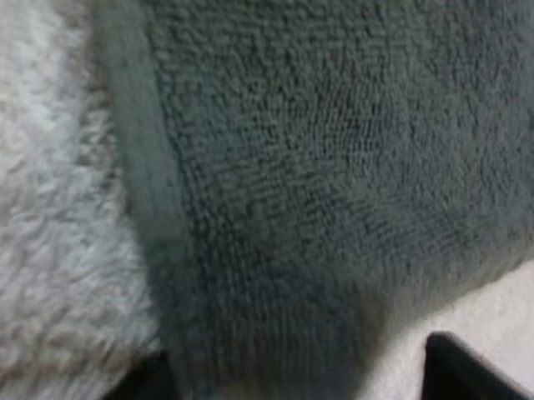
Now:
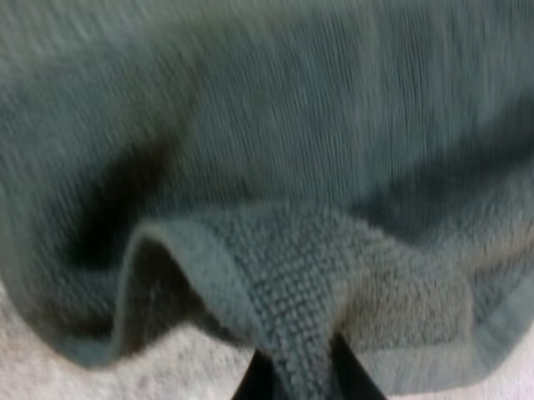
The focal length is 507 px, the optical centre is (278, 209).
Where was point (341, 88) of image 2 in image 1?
out of view
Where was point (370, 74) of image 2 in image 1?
out of view
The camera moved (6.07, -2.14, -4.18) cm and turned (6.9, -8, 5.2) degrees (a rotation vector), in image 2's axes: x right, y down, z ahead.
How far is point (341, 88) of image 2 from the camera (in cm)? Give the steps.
Match in image 1: out of view, so can't triangulate
Estimated depth: about 13.1 cm
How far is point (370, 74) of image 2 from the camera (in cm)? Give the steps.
Match in image 1: out of view, so can't triangulate
Estimated depth: about 13.3 cm
